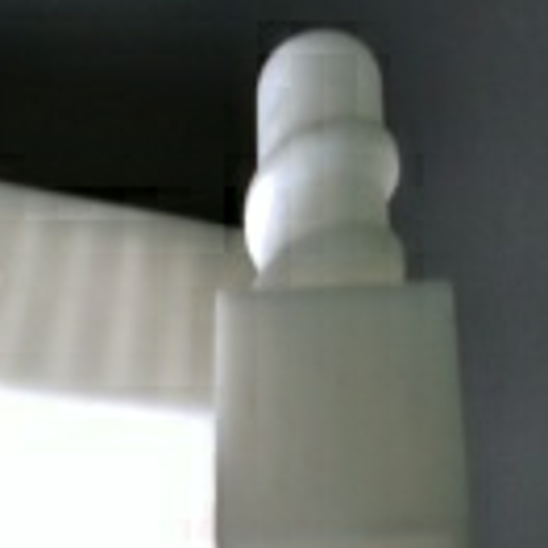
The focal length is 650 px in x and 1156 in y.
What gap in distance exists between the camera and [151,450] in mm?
123

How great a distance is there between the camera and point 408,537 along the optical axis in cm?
7.5

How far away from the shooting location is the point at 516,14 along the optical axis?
0.126 metres

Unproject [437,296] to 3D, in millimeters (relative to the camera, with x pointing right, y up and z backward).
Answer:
(20, -2, -80)

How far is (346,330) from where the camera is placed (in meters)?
0.079

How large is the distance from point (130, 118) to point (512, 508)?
4.67 inches

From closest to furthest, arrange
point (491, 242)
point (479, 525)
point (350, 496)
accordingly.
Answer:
point (350, 496)
point (491, 242)
point (479, 525)

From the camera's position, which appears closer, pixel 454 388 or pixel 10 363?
pixel 454 388

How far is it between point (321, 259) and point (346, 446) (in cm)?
1.4

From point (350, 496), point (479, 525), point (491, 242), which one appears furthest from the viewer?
point (479, 525)

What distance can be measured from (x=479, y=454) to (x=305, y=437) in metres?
0.107

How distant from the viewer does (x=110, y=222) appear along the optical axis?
0.457ft

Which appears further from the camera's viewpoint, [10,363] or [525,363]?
[525,363]

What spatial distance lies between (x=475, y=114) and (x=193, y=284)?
61mm

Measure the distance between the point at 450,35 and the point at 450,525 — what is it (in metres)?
0.068

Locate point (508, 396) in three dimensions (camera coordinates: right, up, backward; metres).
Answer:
(0.059, -0.017, -0.164)

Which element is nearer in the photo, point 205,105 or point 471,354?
point 205,105

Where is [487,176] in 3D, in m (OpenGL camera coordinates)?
(0.046, 0.012, -0.139)

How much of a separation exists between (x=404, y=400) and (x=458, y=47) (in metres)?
0.064

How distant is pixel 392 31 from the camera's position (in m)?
0.126

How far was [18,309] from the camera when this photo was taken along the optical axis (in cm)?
12.6

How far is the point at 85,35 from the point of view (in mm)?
126

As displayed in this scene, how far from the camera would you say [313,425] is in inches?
3.05
